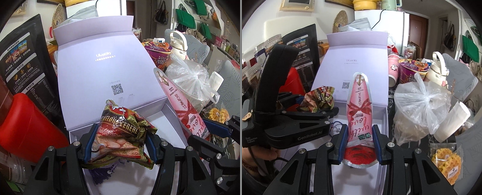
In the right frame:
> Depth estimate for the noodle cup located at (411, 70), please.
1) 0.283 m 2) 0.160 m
1
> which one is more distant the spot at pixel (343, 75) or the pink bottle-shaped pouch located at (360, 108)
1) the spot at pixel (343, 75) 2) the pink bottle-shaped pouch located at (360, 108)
1
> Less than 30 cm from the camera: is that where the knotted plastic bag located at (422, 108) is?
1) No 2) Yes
2
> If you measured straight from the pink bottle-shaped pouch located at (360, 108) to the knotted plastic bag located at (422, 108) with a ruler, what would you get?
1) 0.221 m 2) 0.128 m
2
